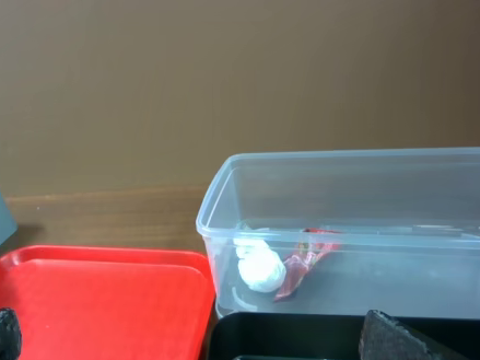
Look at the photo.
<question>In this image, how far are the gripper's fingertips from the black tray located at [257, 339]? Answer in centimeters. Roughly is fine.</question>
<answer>23</answer>
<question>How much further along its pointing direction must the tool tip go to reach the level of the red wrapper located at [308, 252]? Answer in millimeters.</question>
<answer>162</answer>
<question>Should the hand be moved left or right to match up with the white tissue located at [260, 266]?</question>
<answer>right</answer>
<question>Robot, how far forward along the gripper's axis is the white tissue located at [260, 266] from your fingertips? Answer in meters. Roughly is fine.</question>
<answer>0.18</answer>
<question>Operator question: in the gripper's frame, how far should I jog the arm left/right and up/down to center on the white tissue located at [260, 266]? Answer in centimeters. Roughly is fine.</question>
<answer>right by 6, down by 11</answer>
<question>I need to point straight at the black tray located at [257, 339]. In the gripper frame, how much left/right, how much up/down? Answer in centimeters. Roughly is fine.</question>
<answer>right by 6, down by 16</answer>
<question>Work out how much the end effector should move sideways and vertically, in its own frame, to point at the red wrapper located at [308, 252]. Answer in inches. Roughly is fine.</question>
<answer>right by 4, down by 3</answer>
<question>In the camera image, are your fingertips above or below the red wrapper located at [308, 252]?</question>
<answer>below</answer>
